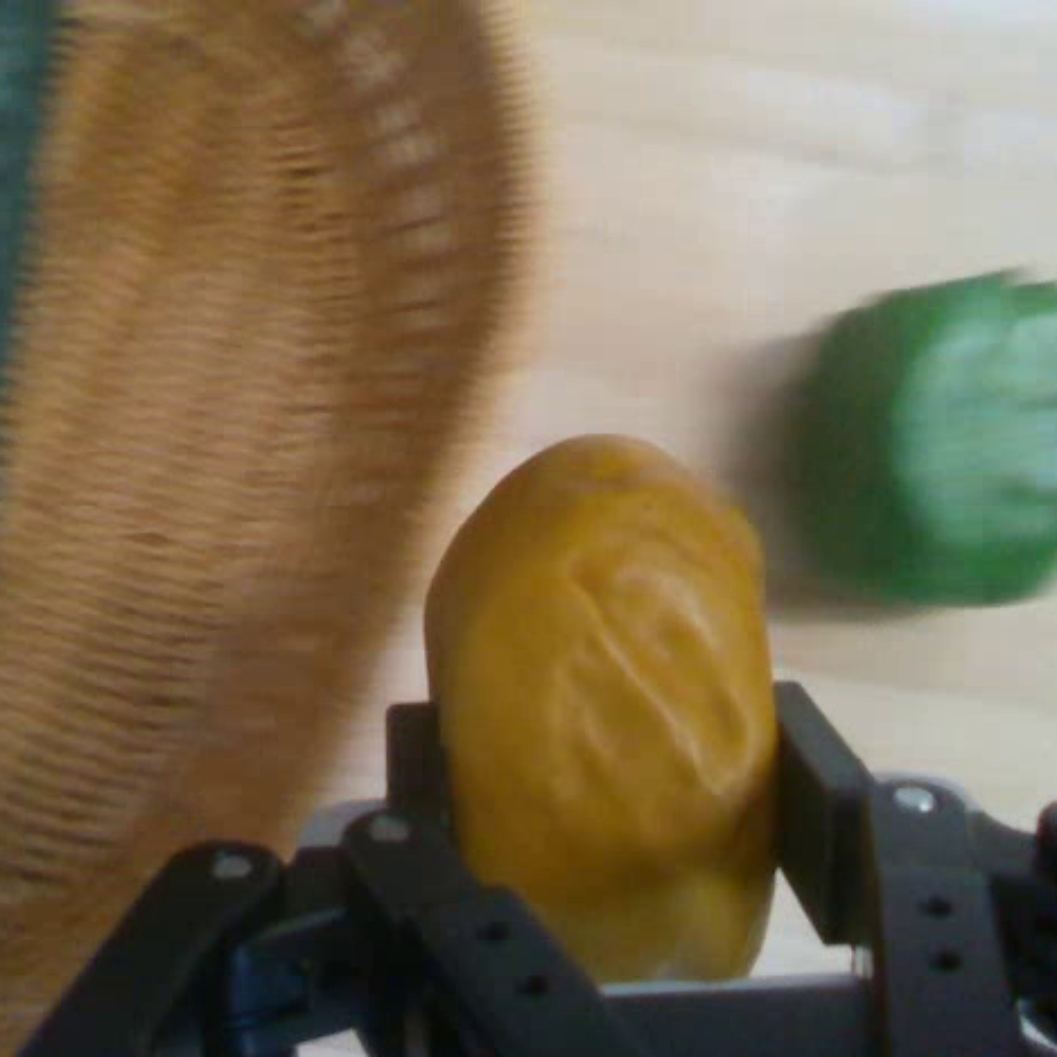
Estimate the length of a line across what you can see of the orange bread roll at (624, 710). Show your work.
Physical size: about 4.0 cm
Edge pixels: (440, 724), (773, 699)
Apparent size = sqrt((773 - 440)^2 + (724 - 699)^2) = 334 px
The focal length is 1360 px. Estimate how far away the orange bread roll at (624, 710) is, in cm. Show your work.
Depth = focal length * physical size / apparent size = 1360 * 4.0 / 334 = 16.3 cm
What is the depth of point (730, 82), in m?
0.393
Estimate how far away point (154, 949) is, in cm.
11.9
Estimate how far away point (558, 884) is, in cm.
16.1
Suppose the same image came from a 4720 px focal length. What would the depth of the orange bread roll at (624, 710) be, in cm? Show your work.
Depth = focal length * physical size / apparent size = 4720 * 4.0 / 334 = 56.5 cm
